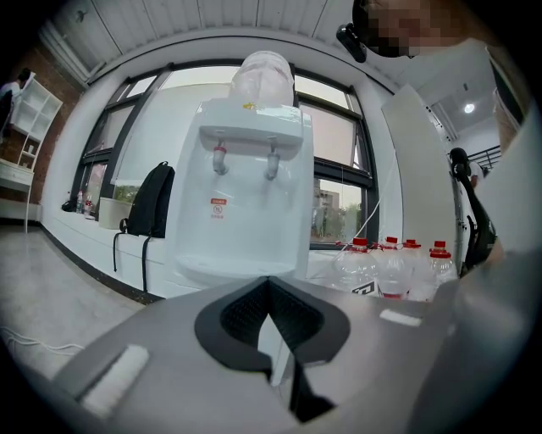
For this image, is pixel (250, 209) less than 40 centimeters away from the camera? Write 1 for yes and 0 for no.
1

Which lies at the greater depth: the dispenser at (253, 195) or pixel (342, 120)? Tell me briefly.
Pixel (342, 120), I'd say.

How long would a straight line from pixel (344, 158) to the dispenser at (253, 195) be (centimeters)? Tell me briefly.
It comes to 134.1 centimeters.

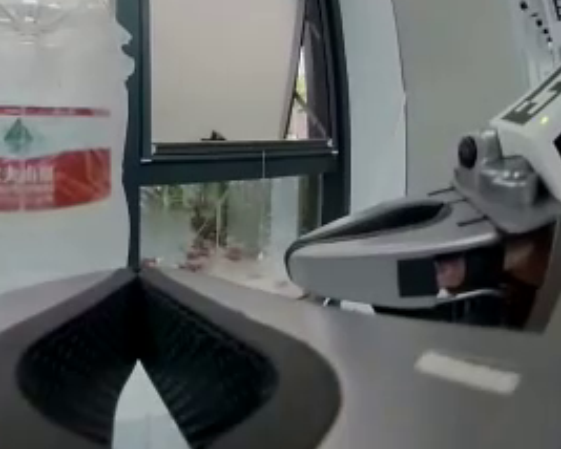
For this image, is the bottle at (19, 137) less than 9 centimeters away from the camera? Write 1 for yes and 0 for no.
0

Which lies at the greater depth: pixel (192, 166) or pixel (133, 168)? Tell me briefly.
Pixel (192, 166), I'd say.

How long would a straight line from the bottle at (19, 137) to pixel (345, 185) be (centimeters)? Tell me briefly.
It comes to 132.0 centimeters.

